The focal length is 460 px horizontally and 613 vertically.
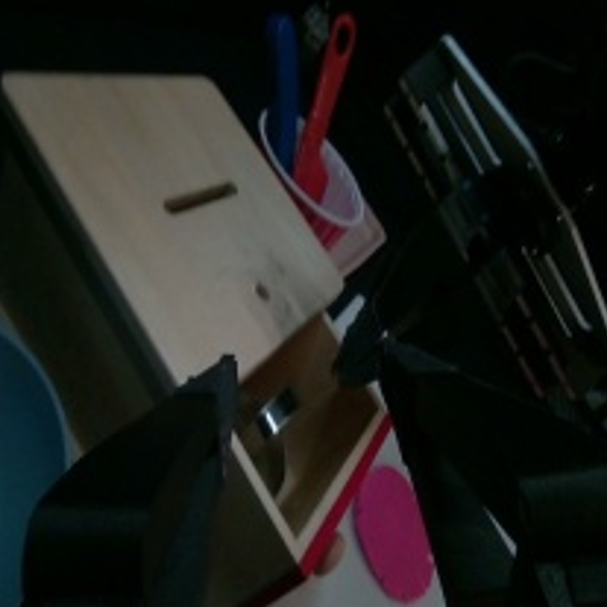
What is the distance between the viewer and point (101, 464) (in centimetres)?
8.4

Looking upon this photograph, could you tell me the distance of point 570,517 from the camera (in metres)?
0.072

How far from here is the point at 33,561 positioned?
0.228ft

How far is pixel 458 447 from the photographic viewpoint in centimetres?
9.4

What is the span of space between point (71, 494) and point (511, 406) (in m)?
0.086

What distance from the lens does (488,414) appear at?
0.094 m

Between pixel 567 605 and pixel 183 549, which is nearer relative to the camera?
pixel 567 605

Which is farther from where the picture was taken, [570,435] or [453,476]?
[453,476]

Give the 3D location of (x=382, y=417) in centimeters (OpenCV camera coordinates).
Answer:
(5.4, 5.9, 31.8)

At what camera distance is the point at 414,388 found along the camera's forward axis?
4.54 inches

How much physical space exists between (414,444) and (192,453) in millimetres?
60

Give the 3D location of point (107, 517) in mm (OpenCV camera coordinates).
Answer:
(-31, 26, 72)

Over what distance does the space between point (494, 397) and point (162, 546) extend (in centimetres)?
7.2

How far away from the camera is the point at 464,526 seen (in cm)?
11.0

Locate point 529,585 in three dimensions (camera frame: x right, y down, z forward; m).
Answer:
(0.035, 0.033, 0.072)

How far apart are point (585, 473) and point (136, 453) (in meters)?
0.079

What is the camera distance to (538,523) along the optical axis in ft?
0.235

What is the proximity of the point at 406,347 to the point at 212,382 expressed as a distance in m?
0.056

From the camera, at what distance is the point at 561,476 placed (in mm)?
74
